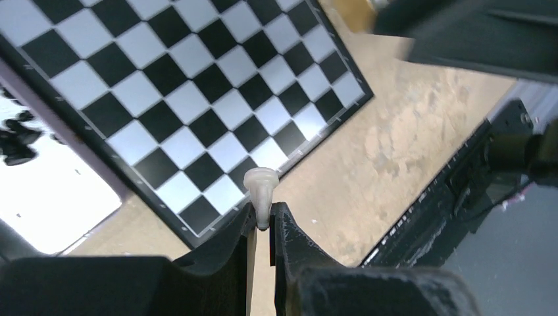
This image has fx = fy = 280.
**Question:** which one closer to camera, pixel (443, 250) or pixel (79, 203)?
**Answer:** Pixel (79, 203)

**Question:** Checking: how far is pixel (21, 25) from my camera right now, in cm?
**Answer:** 22.8 cm

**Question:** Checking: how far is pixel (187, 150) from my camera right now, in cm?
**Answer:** 28.1 cm

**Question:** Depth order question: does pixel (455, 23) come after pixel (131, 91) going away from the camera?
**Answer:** No

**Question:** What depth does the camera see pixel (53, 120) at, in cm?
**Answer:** 22.8 cm

